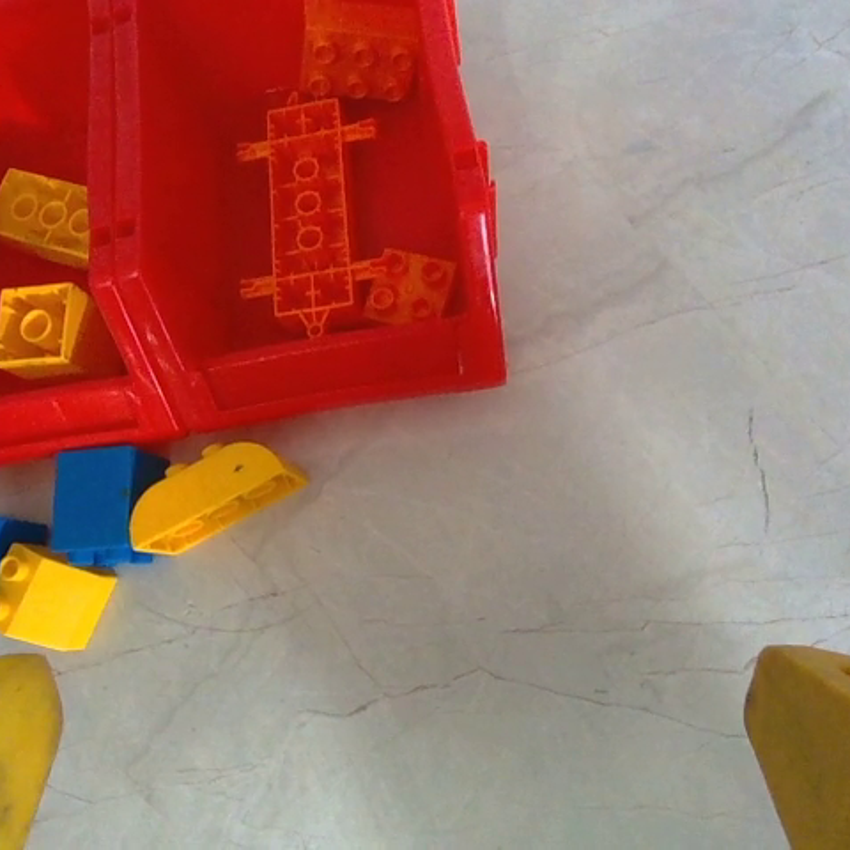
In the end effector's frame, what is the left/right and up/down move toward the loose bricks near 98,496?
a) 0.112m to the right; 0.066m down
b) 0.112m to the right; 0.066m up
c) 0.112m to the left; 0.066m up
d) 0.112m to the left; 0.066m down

d

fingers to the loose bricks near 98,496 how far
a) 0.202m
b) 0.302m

a

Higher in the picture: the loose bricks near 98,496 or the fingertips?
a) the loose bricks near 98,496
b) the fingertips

a

